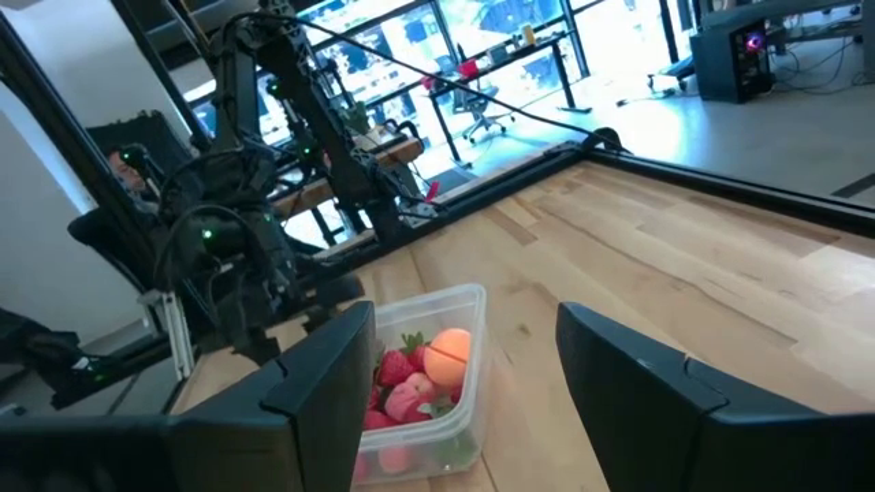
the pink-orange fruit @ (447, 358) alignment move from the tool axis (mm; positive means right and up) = 0, -170
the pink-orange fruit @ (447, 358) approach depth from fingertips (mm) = 229
